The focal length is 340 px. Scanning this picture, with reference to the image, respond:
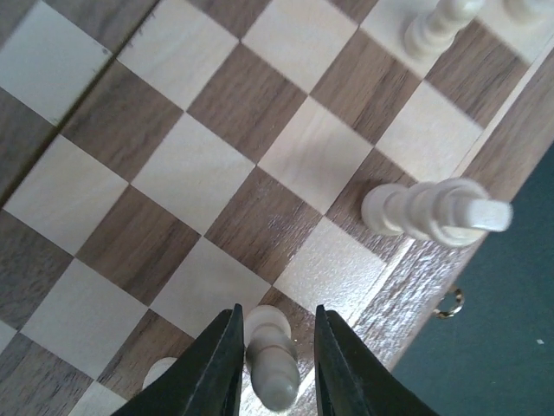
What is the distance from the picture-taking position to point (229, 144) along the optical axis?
0.116 m

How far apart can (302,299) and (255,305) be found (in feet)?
0.055

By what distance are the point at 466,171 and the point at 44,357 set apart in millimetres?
161

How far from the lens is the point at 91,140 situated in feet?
0.367

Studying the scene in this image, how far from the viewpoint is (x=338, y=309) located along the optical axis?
0.122 meters

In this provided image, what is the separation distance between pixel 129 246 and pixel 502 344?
165 millimetres

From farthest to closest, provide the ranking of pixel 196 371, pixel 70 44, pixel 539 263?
pixel 539 263 > pixel 70 44 > pixel 196 371

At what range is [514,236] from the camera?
152 millimetres

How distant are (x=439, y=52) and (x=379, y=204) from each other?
2.27 inches

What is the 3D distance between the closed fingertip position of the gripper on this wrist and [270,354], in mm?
12

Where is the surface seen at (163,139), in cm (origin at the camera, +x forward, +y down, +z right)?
(11.4, -2.4, -3.9)

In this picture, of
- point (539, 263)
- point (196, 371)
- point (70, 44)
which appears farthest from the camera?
point (539, 263)

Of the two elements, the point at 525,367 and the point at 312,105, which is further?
the point at 525,367

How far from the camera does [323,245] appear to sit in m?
0.121

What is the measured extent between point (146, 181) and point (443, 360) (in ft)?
0.479

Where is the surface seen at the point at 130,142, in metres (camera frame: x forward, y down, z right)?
(0.113, -0.023, -0.050)

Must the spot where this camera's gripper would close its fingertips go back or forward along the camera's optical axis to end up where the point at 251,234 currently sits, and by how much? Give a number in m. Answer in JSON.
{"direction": "forward", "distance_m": 0.022}

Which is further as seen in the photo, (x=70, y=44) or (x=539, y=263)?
(x=539, y=263)

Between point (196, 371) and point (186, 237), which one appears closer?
point (196, 371)

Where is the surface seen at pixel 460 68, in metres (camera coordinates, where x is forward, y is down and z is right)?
(0.123, -0.052, 0.067)

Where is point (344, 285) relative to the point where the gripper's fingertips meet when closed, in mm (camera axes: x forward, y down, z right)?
(26, -6, 23)

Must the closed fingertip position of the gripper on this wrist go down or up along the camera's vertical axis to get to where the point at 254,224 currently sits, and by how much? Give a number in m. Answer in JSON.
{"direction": "up", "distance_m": 0.028}

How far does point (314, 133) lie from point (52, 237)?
9.5 centimetres

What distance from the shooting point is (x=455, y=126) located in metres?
0.124

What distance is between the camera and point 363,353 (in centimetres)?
6.6

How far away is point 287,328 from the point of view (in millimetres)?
115

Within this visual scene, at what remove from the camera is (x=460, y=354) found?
0.152 m
